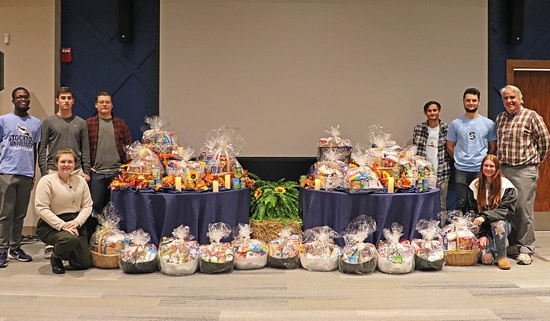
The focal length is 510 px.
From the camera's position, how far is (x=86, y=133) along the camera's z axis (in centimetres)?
464

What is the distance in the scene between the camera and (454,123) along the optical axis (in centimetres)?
500

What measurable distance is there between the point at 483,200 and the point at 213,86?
296 centimetres

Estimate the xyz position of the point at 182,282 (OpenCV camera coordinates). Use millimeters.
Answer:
(-681, 896, 3737)

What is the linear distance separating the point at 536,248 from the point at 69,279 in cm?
430

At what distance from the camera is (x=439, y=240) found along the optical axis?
13.8 ft

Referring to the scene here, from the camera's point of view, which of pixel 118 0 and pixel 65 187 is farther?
pixel 118 0

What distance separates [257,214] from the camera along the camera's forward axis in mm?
4723

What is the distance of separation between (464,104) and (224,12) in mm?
2706

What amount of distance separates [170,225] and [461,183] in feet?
9.07

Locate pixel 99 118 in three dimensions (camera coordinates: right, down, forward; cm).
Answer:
(-167, -40, 479)

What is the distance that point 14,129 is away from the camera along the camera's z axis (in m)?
4.38

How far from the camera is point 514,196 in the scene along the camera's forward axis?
4.31 meters

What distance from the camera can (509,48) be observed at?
5778 mm

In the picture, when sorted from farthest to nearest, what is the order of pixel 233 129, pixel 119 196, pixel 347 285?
pixel 233 129
pixel 119 196
pixel 347 285

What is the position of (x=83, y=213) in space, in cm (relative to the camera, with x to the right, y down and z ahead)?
(-156, 43, 409)

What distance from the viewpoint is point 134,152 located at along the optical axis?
179 inches

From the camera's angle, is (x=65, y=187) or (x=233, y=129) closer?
(x=65, y=187)

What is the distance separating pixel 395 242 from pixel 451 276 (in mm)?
485

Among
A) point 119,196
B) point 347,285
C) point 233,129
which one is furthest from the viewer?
point 233,129

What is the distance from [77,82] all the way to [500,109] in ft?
15.6

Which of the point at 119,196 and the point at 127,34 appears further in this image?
the point at 127,34

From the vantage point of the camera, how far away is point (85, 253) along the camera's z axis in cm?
404
